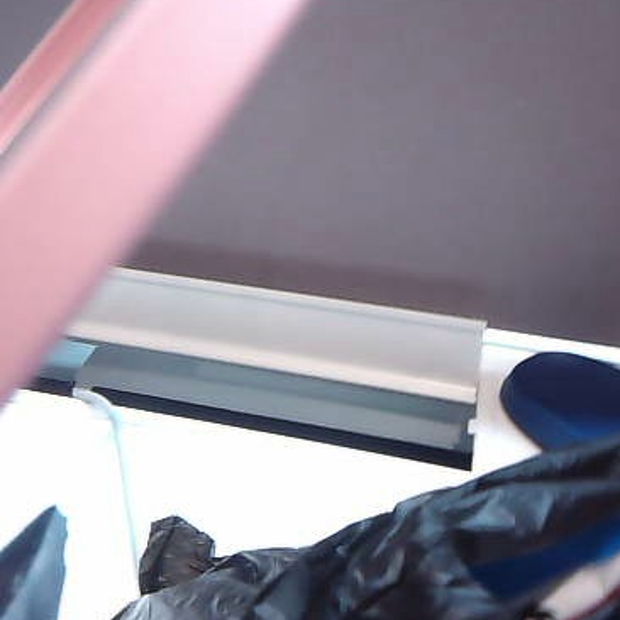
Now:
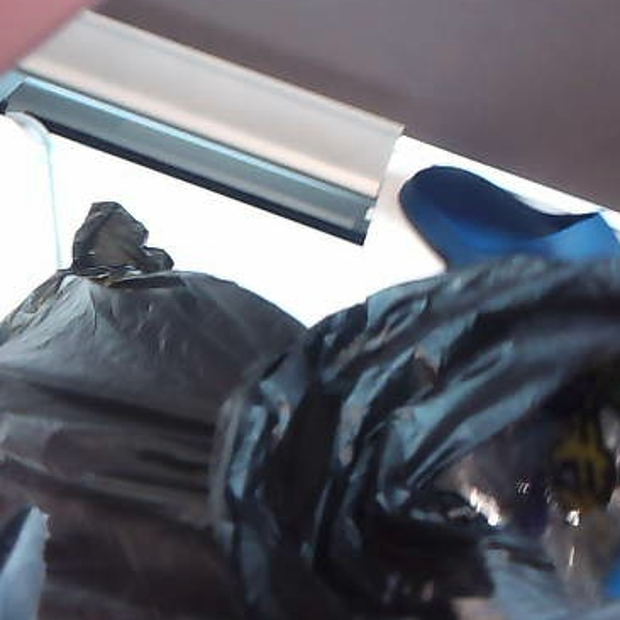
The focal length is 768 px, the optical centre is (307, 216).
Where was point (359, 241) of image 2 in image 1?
[466, 463]
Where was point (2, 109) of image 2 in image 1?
[68, 388]
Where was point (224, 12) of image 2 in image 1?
[274, 241]
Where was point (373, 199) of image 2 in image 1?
[472, 407]
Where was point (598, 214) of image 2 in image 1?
out of view
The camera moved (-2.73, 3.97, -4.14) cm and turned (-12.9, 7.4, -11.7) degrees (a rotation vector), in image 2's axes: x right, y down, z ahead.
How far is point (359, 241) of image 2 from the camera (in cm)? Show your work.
Same point in image 1: (466, 463)
Lens distortion: small
Without the rotation = (466, 463) rotated by (12.9, -7.4, 11.7) degrees = (327, 296)
Parallax in y = 296 − 241 = 55 px
Pixels from centre = 296 − 216 = 80 px
Depth = (focal length × move down − pixels from centre × move ahead) ÷ parallax = (768 × 3.97 − 80 × (-4.14)) ÷ 55 = (3048.96 − (-331.2)) ÷ 55 = 3380.16 ÷ 55 = 61.5 cm
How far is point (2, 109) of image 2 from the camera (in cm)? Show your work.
Same point in image 1: (68, 388)
Lens distortion: small
Without the rotation = (68, 388) rotated by (12.9, -7.4, 11.7) degrees = (-54, 154)
Parallax in x = -54 − 2 = -56 px
Pixels from centre = -54 − 307 = -361 px
Depth = (focal length × move right − pixels from centre × move ahead) ÷ parallax = (768 × (-2.73) − (-361) × (-4.14)) ÷ (-56) = (-2096.64 − 1494.54) ÷ (-56) = -3591.18 ÷ (-56) = 64.1 cm
